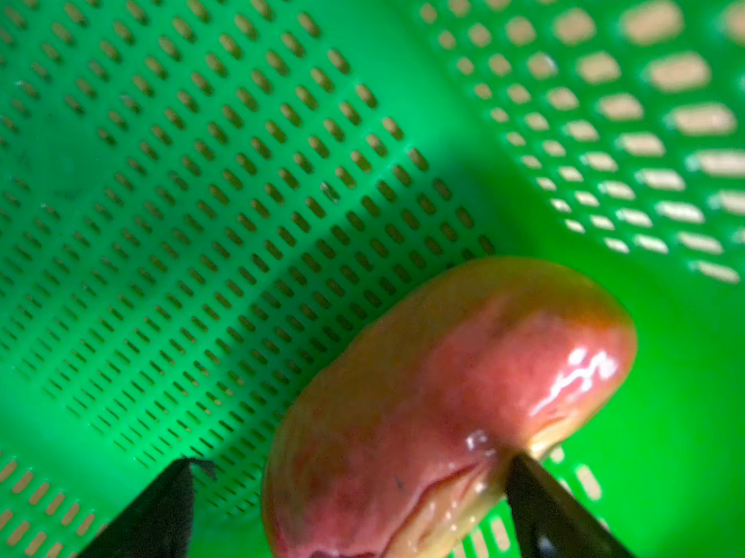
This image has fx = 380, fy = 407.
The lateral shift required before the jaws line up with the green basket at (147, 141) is six centimetres to the left.
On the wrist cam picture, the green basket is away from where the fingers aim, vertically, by seven centimetres up.
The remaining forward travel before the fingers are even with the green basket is five centimetres.
